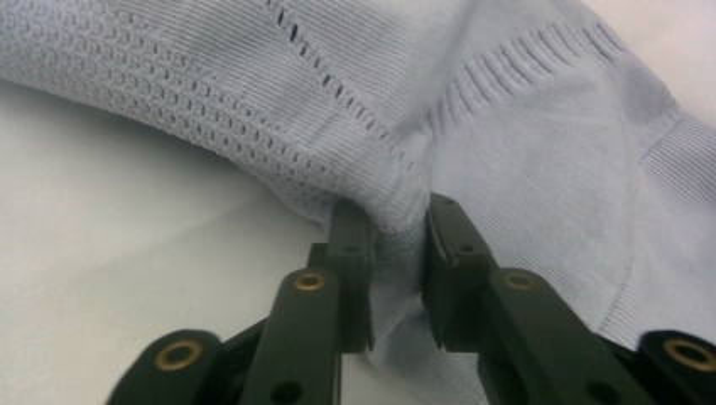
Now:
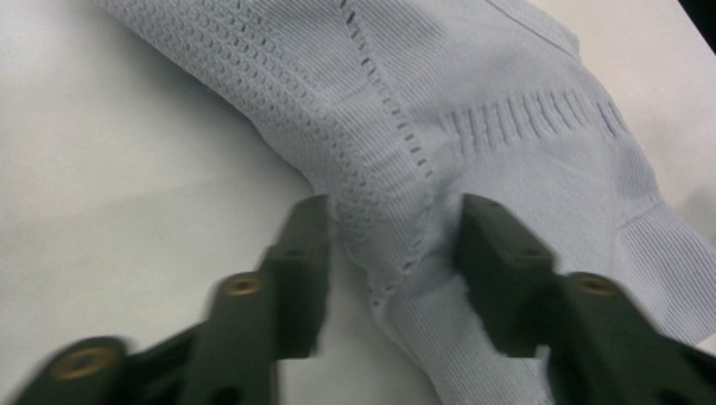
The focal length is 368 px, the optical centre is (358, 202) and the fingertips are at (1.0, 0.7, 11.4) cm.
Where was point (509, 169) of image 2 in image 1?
[314, 103]
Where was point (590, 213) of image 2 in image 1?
[448, 153]
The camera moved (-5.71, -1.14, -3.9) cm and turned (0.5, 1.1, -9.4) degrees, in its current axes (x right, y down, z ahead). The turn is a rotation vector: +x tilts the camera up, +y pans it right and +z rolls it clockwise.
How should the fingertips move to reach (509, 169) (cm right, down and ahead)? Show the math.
Same point in image 1: (314, 103)
Lens distortion: small
With the camera's turn undone = (314, 103) rotated by (-0.5, -1.1, 9.4) degrees = (323, 100)
Shift in x = 323 − 509 = -186 px
Pixels from centre = 323 − 358 = -35 px
Depth = (focal length × move right − pixels from centre × move ahead) / shift = (368 × (-5.71) − (-35) × (-3.9)) / (-186) = (-2101.28 − 136.5) / (-186) = -2237.78 / (-186) = 12.0 cm
Right of the camera = (x − centre x) × depth / focal length = (509 − 358) × 12.0 / 368 = 4.9 cm
Down from the camera = (y − centre y) × depth / focal length = (169 − 202) × 12.0 / 368 = -1.1 cm
From the fingertips = (right, down, depth) − fingertips = (4.9, -1.1, 12.0) − (1.0, 0.7, 11.4) = (3.9, -1.8, 0.6) cm
Between the fingers? maybe
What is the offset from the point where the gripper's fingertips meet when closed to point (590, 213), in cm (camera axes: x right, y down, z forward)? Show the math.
Same point in image 1: (448, 153)
Lens distortion: small
With the camera's turn undone = (448, 153) rotated by (-0.5, -1.1, 9.4) degrees = (447, 171)
Shift in x = 447 − 590 = -143 px
Pixels from centre = 447 − 358 = 89 px
Depth = (focal length × move right − pixels from centre × move ahead) / shift = (368 × (-5.71) − 89 × (-3.9)) / (-143) = (-2101.28 − (-347.1)) / (-143) = -1754.18 / (-143) = 12.3 cm
Right of the camera = (x − centre x) × depth / focal length = (590 − 358) × 12.3 / 368 = 7.8 cm
Down from the camera = (y − centre y) × depth / focal length = (213 − 202) × 12.3 / 368 = 0.4 cm
From the fingertips = (right, down, depth) − fingertips = (7.8, 0.4, 12.3) − (1.0, 0.7, 11.4) = (6.8, -0.3, 0.9) cm
Between the fingers? no
